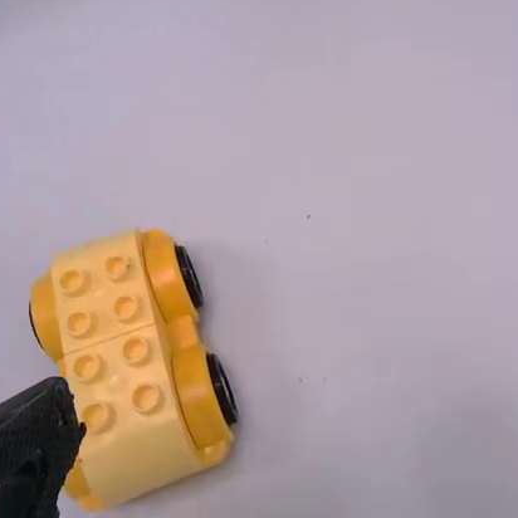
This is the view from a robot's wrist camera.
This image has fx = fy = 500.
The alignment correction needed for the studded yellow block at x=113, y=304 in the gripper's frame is 69 mm left and 27 mm down.
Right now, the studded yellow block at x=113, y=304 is 101 mm from the gripper tips.
